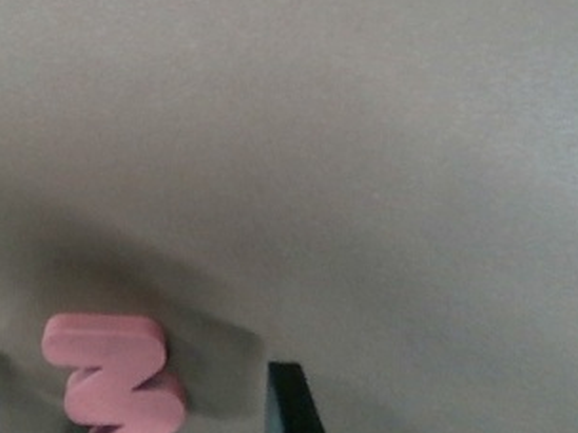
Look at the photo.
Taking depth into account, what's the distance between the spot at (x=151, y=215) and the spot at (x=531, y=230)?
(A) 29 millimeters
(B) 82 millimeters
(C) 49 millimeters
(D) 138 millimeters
(B) 82 millimeters
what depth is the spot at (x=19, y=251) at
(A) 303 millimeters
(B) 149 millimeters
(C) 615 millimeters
(B) 149 millimeters
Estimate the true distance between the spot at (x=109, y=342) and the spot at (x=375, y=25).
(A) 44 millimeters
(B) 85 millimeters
(B) 85 millimeters
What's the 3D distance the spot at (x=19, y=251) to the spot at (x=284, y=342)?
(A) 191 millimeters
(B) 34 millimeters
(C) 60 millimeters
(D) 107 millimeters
(C) 60 millimeters
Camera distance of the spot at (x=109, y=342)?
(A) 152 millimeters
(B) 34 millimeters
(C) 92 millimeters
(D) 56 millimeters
(A) 152 millimeters
